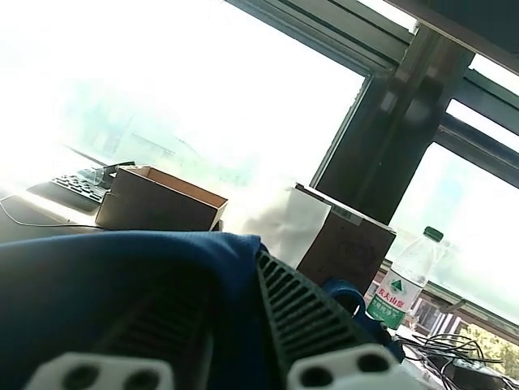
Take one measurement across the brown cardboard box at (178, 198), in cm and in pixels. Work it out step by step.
Actual size ≈ 26.0 cm
Edges: (104, 197), (226, 199)
Size in pixels = √((226 - 104)² + (199 - 197)²) = 122 px
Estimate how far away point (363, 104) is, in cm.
78.5
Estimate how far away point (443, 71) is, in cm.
74.8
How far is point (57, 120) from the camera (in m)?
0.88
